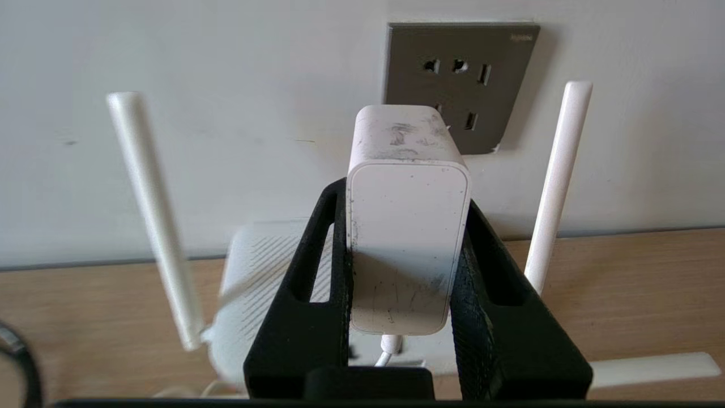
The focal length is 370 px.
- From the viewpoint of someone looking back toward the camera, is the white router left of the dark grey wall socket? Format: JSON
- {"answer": "no"}
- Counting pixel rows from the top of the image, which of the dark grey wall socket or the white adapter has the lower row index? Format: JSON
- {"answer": "the dark grey wall socket"}
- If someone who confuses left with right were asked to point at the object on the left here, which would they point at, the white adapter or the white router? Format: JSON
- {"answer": "the white adapter"}
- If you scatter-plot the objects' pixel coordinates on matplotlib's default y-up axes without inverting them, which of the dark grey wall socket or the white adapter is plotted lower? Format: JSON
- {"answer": "the dark grey wall socket"}
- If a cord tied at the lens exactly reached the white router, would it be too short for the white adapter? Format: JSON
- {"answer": "no"}
